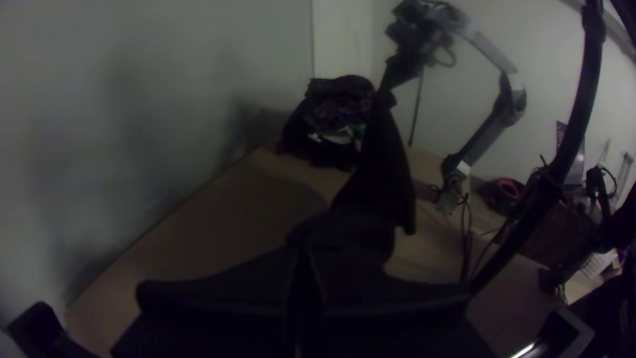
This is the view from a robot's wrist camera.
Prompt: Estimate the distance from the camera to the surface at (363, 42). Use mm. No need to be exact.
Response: around 1690mm

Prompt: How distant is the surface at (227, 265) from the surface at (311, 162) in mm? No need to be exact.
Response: around 449mm

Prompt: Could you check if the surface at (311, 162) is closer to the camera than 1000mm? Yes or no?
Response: yes

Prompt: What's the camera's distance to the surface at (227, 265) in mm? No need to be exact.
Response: around 485mm

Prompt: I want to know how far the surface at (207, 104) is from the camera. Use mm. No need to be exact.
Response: around 748mm

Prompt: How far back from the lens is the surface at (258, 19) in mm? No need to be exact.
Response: around 785mm

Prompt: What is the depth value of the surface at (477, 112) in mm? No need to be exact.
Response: around 1421mm

